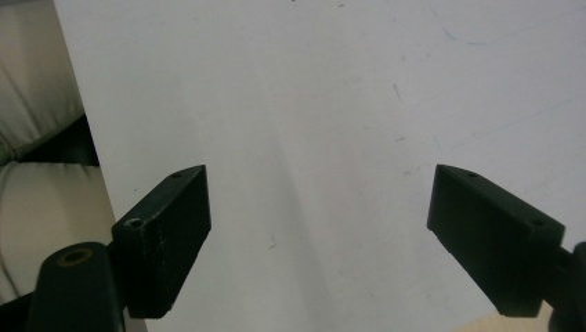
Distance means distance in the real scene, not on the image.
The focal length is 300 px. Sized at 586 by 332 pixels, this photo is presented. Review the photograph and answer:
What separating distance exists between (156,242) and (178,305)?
0.168m

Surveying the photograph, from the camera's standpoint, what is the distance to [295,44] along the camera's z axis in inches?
9.73

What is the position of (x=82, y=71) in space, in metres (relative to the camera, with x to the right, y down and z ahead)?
(-0.166, -0.074, 0.235)

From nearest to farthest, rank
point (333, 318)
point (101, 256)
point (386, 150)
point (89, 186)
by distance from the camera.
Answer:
point (101, 256) → point (333, 318) → point (386, 150) → point (89, 186)

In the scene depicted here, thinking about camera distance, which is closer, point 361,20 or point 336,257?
point 336,257

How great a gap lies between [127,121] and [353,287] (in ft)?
0.687

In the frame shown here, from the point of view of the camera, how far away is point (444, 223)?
0.310ft

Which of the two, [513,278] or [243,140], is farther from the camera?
[243,140]

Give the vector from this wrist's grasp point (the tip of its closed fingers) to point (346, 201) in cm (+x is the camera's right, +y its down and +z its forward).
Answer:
(3.2, 2.0, 11.4)

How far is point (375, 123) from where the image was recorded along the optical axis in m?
0.239

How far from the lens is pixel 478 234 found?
7.9cm

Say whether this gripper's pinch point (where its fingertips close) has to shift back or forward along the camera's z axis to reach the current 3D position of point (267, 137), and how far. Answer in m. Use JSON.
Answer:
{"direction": "forward", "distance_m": 0.120}

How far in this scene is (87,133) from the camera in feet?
1.517

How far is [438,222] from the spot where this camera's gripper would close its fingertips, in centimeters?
4.3

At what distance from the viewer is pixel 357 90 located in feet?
0.797

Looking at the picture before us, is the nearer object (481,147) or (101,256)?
(101,256)

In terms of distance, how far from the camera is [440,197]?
0.097 m

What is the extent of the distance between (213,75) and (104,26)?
0.324ft

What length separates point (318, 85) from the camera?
0.242 metres

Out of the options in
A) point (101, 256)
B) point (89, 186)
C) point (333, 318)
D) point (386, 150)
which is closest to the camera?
point (101, 256)

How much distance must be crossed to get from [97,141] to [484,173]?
0.984 ft

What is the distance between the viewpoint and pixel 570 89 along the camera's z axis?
9.97 inches

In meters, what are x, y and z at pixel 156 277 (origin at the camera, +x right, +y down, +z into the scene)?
(-0.031, 0.026, 0.069)

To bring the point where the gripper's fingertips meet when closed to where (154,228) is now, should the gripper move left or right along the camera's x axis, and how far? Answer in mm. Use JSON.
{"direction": "left", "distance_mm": 40}

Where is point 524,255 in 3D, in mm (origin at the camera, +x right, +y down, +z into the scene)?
(51, 20, 66)

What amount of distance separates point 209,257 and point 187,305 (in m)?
0.035

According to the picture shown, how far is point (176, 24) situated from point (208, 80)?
57mm
